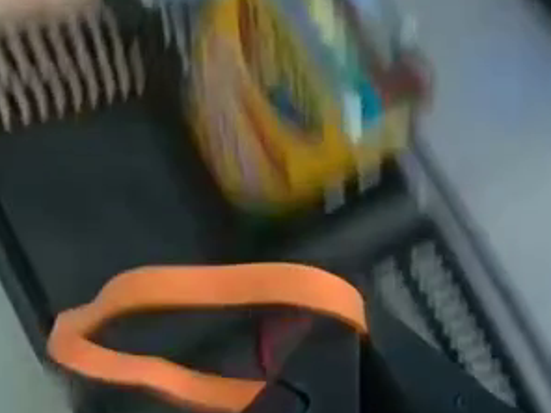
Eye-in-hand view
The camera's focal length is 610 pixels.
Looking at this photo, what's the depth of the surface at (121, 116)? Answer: 26.1 centimetres
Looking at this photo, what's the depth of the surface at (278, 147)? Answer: 21.7 centimetres
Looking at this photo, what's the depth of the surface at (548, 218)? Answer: 180.8 centimetres
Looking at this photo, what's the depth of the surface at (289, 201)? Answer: 22.9 centimetres
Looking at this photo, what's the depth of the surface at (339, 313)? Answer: 9.6 centimetres
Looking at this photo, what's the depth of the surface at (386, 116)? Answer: 18.9 centimetres
